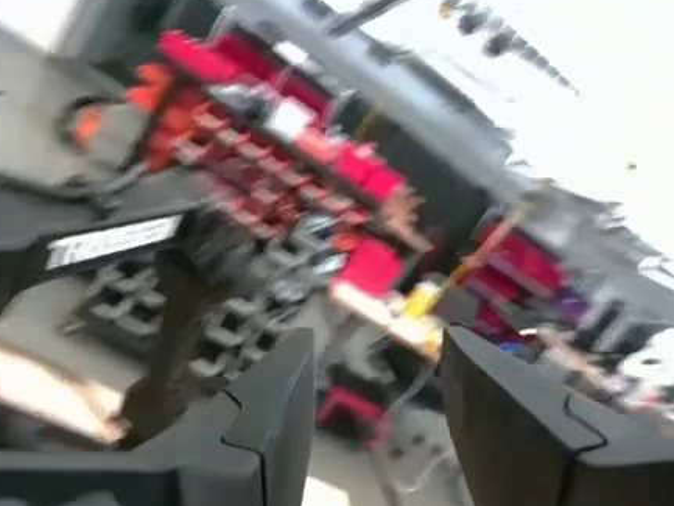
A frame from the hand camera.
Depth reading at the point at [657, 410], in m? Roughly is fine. 3.7
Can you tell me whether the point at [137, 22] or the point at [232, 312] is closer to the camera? point at [232, 312]
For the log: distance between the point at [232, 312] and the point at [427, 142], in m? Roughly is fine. 3.4
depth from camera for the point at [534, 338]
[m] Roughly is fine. 4.6
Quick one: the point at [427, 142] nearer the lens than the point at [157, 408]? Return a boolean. false
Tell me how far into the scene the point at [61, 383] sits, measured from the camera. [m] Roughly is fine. 0.7
